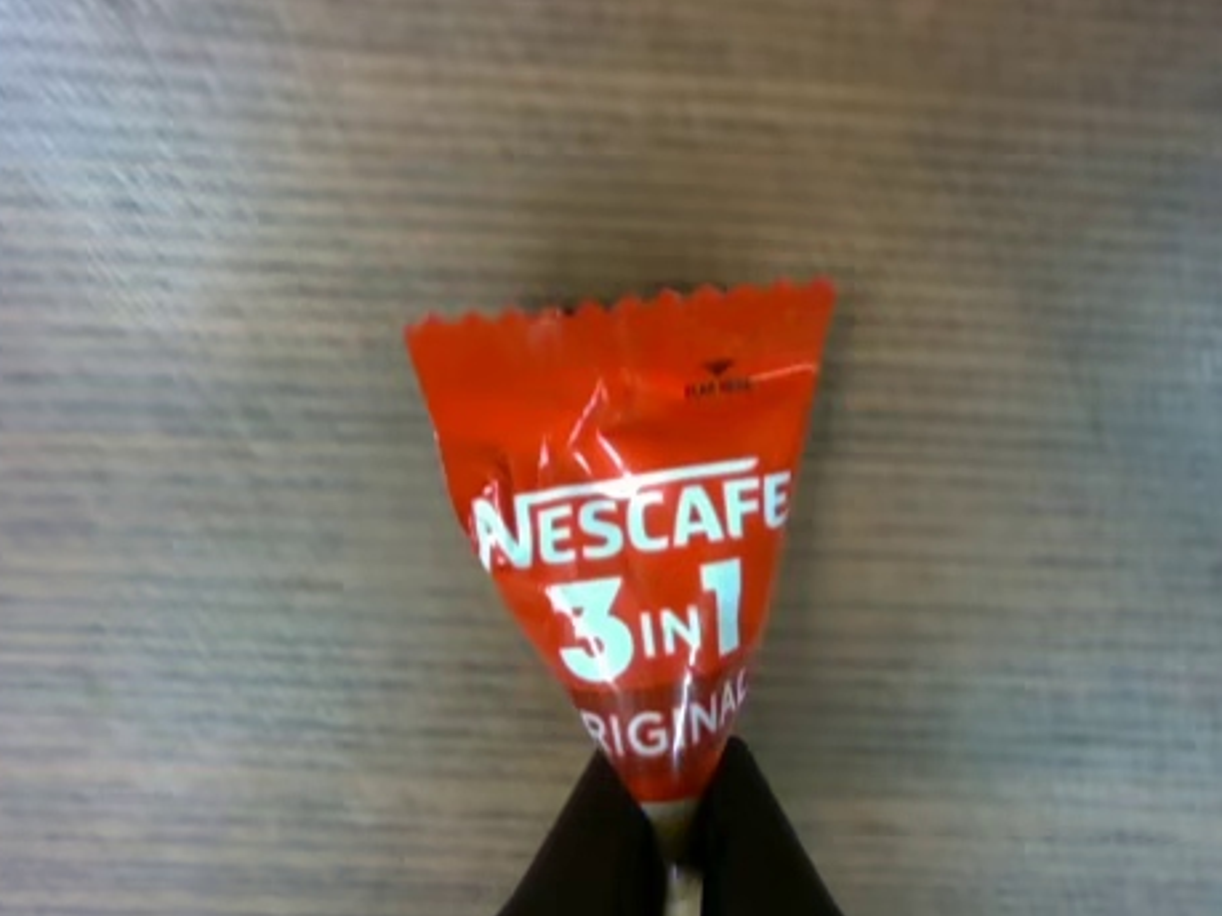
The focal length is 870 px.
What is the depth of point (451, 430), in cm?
7.5
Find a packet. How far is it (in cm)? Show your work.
Pixel: (616, 411)
Endpoints: (618, 302), (679, 850)
Size in pixels = √((679 - 618)² + (850 - 302)²) = 551 px
Physical size ≈ 4.8 cm
Depth = focal length × physical size / size in pixels = 870 × 4.8 / 551 = 7.6 cm
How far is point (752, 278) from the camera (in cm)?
8.2
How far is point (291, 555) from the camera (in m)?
0.090
